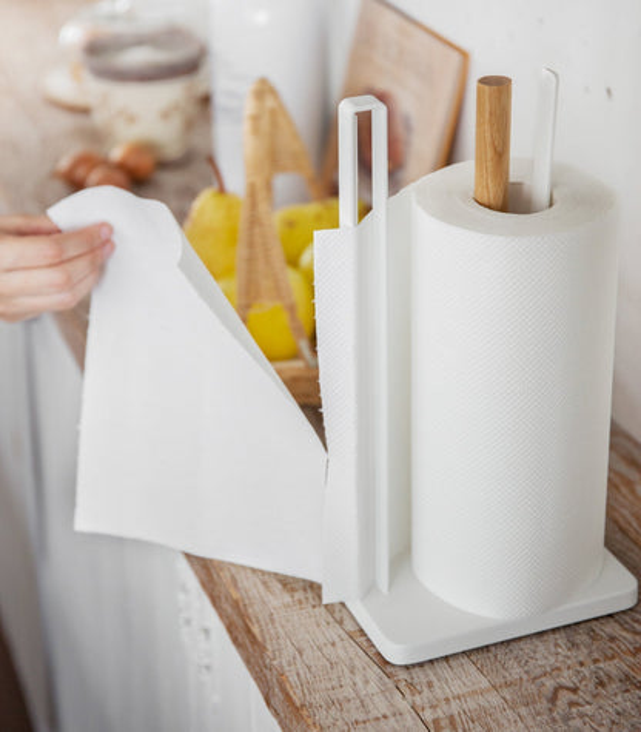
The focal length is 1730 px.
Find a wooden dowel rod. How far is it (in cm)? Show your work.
Position in the image: (493, 141)
Endpoints: (492, 207), (493, 76)
Span in the image = √((493 − 492)² + (207 − 76)²) = 131 px
Real span ≈ 6.9 cm
Depth = focal length × real span / span in the image = 1730 × 6.9 / 131 = 91.1 cm
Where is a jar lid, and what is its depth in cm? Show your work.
Position in the image: (144, 54)
Endpoints: (83, 57), (204, 51)
Span in the image = √((204 − 83)² + (57 − 51)²) = 121 px
Real span ≈ 11.0 cm
Depth = focal length × real span / span in the image = 1730 × 11.0 / 121 = 157.3 cm
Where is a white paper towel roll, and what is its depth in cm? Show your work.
Position in the image: (510, 390)
Endpoints: (504, 615), (520, 162)
Span in the image = √((520 − 504)² + (615 − 162)²) = 453 px
Real span ≈ 24.4 cm
Depth = focal length × real span / span in the image = 1730 × 24.4 / 453 = 93.2 cm
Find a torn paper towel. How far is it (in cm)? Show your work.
Position in the image: (185, 407)
Endpoints: (93, 188), (259, 567)
Span in the image = √((259 − 93)² + (567 − 188)²) = 414 px
Real span ≈ 24.7 cm
Depth = focal length × real span / span in the image = 1730 × 24.7 / 414 = 103.2 cm
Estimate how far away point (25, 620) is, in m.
1.871
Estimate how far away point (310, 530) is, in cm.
102.6
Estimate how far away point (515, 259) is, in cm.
88.9
